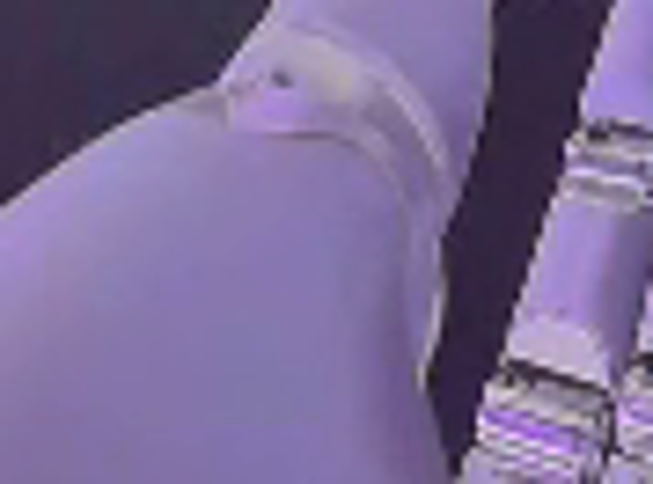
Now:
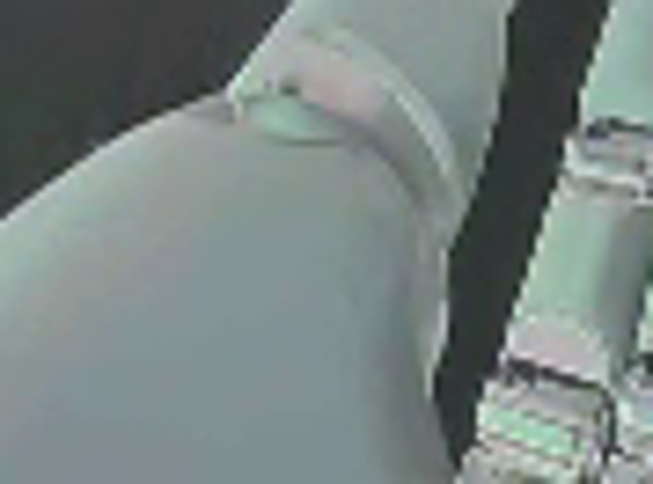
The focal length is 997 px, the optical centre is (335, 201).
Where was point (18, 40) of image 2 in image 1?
out of view
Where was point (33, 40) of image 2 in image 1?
out of view
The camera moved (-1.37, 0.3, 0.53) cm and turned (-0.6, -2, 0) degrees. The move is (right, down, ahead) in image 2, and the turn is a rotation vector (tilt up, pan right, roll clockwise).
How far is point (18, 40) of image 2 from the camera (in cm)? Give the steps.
Match in image 1: out of view, so can't triangulate
Estimated depth ~ 105.1 cm
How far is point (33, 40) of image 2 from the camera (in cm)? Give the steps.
Match in image 1: out of view, so can't triangulate
Estimated depth ~ 104.1 cm
